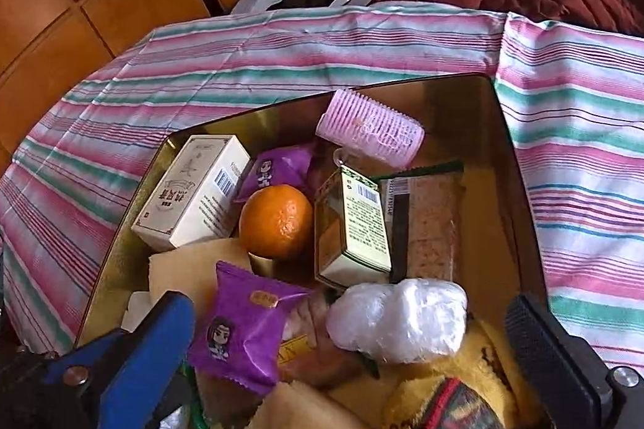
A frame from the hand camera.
Q: Teleop here, how wide is the orange at (277, 215) so I can set the jaws?
A: 4.7 cm.
